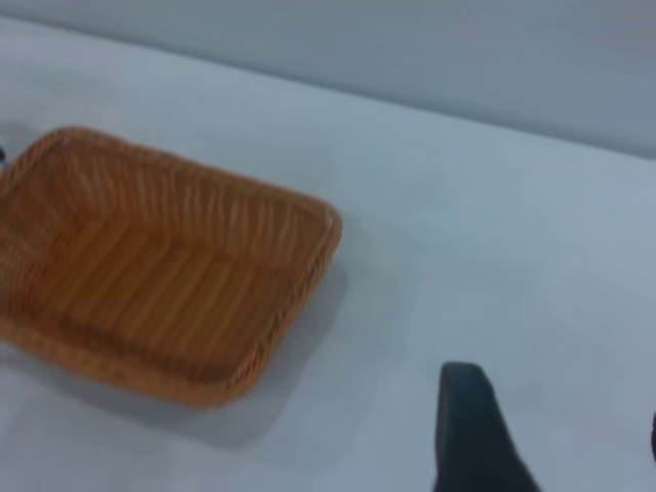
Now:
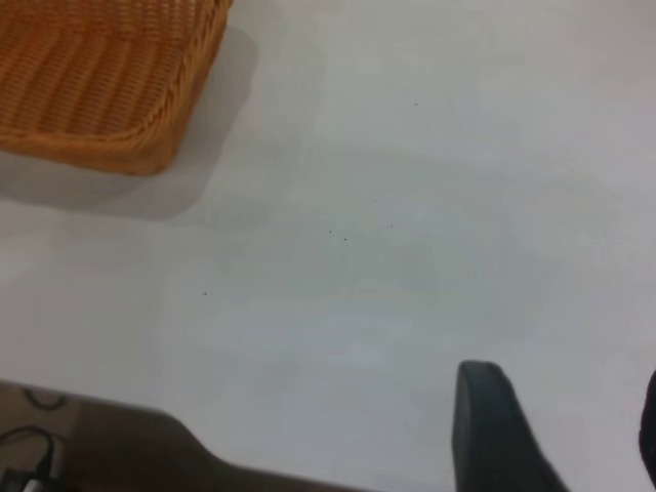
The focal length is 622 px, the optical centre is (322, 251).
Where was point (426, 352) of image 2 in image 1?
out of view
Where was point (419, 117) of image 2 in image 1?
[499, 379]
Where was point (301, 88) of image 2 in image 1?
[384, 329]
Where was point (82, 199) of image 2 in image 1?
[160, 417]
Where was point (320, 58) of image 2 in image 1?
[405, 300]
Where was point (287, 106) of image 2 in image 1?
[368, 345]
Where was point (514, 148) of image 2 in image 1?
[595, 430]
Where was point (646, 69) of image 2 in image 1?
out of view
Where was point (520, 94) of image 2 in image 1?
[605, 370]
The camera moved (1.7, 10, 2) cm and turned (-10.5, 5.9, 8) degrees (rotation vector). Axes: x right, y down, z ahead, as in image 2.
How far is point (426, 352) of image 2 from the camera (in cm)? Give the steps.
Match in image 1: out of view, so can't triangulate
Estimated depth: about 42.1 cm
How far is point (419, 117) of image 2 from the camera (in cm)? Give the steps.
Match in image 1: (499, 379)
Lens distortion: small
Without the rotation = (499, 379) rotated by (10.5, -5.9, -8) degrees = (437, 242)
Shift in y = 242 - 117 = 125 px
Pixels from centre = 242 - 251 = -9 px
Depth = (focal length * move down - pixels from centre * move ahead) / shift = (622 * 10 - (-9) * 2) / 125 = (6220 - (-18)) / 125 = 6238 / 125 = 49.9 cm
